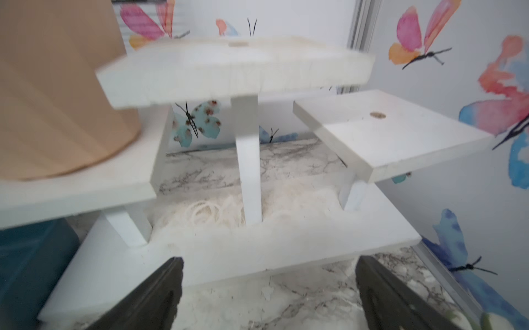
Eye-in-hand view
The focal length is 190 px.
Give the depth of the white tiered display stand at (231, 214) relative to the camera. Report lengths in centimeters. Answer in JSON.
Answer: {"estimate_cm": 29.1}
